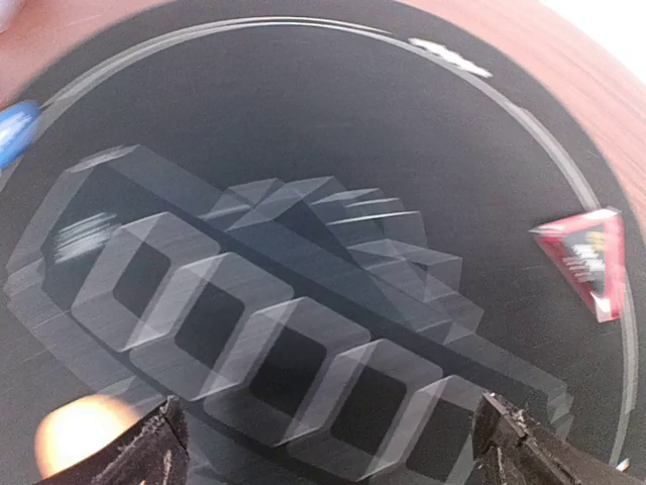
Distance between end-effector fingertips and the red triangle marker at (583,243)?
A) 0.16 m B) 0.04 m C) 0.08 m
A)
